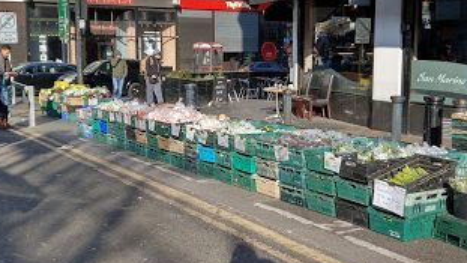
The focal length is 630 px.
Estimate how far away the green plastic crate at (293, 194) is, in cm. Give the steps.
Opposite edges: (279, 192), (304, 198)
Real span ≈ 29.5 cm
Apparent span = √((304 - 279)² + (198 - 192)²) = 26 px
Depth = focal length × real span / apparent span = 630 × 29.5 / 26 = 714.8 cm
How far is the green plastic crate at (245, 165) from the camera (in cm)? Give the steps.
Opposite edges: (231, 160), (256, 166)
Real span ≈ 32.4 cm
Apparent span = √((256 - 231)² + (166 - 160)²) = 26 px
Depth = focal length × real span / apparent span = 630 × 32.4 / 26 = 785.1 cm
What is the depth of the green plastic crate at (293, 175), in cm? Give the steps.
Opposite edges: (278, 174), (305, 174)
Real span ≈ 30.6 cm
Apparent span = 305 - 278 = 27 px
Depth = focal length × real span / apparent span = 630 × 30.6 / 27 = 714.0 cm
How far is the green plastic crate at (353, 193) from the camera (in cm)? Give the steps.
Opposite edges: (335, 187), (370, 196)
Real span ≈ 36.8 cm
Apparent span = √((370 - 335)² + (196 - 187)²) = 36 px
Depth = focal length × real span / apparent span = 630 × 36.8 / 36 = 644.0 cm
